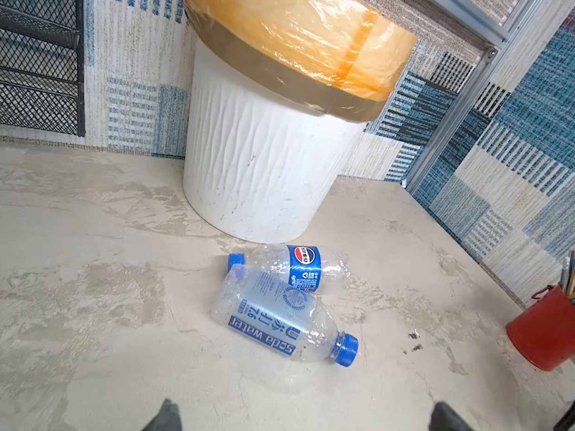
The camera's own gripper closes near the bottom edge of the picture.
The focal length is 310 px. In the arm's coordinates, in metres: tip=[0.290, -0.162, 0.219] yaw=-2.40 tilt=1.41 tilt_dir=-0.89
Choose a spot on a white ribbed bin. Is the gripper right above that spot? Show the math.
White ribbed bin: at (268, 151)
Spot straight below the gripper: below the image
Error right in the image: about -0.020 m
Error up in the image: about 0.303 m
Image right, in the arm's axes = (cos(yaw), sin(yaw)) = (cos(-2.40), sin(-2.40)) = (-0.737, -0.675)
Image up, in the arm's axes = (-sin(yaw), cos(yaw)) = (0.675, -0.737)
Move = error right * image right + error up * image up = -0.020 * (-0.737, -0.675) + 0.303 * (0.675, -0.737) = (0.219, -0.210) m
New position = tip + move = (0.290, -0.162) + (0.219, -0.210) = (0.509, -0.372) m
Length of the move = sqrt(0.219^2 + (-0.210)^2) = 0.303 m
Lined up (within 0.02 m)? 0.303 >= 0.02, so no
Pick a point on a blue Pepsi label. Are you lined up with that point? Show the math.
Blue Pepsi label: at (305, 274)
Spot straight below the gripper: below the image
Error right in the image: about 0.065 m
Error up in the image: about 0.239 m
Image right, in the arm's axes = (cos(yaw), sin(yaw)) = (cos(-2.40), sin(-2.40)) = (-0.737, -0.675)
Image up, in the arm's axes = (-sin(yaw), cos(yaw)) = (0.675, -0.737)
Move = error right * image right + error up * image up = 0.065 * (-0.737, -0.675) + 0.239 * (0.675, -0.737) = (0.113, -0.220) m
New position = tip + move = (0.290, -0.162) + (0.113, -0.220) = (0.403, -0.382) m
Length of the move = sqrt(0.113^2 + (-0.220)^2) = 0.247 m
Lined up (within 0.02 m)? 0.247 >= 0.02, so no
